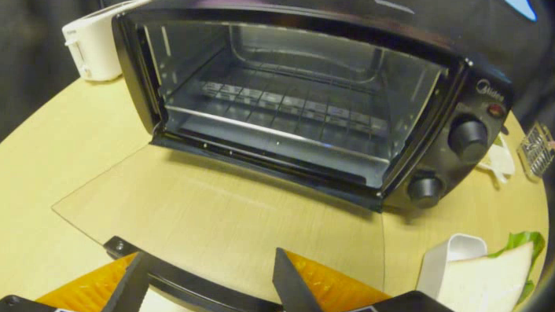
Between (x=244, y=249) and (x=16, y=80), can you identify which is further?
(x=16, y=80)

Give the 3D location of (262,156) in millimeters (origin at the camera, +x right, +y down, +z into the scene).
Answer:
(-14, 1, 262)

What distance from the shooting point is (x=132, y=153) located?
298 millimetres

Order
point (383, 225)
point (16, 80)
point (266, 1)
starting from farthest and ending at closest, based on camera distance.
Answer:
1. point (16, 80)
2. point (383, 225)
3. point (266, 1)

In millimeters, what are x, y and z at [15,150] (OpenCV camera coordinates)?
(-472, -13, 288)

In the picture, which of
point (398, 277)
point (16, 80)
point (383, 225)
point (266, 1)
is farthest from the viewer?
point (16, 80)

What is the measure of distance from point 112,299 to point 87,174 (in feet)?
0.896

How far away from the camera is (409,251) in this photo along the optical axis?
0.237m

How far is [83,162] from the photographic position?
0.283 m

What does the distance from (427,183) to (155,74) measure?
281 mm

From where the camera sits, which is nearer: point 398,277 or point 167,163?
point 398,277

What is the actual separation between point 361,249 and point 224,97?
0.844 feet

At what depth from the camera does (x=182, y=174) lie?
0.283 metres

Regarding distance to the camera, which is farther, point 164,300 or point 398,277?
point 398,277

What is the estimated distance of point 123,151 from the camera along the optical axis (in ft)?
0.981

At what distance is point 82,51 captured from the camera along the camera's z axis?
13.76 inches

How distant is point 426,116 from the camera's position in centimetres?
16.9

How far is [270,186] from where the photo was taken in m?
0.279

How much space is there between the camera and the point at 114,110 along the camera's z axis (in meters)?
0.351

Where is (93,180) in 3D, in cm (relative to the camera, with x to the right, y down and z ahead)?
(-22.9, 3.7, 26.5)

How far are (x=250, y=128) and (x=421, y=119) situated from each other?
0.589 feet

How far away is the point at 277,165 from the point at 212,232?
0.100 metres

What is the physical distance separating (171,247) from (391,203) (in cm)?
22.7
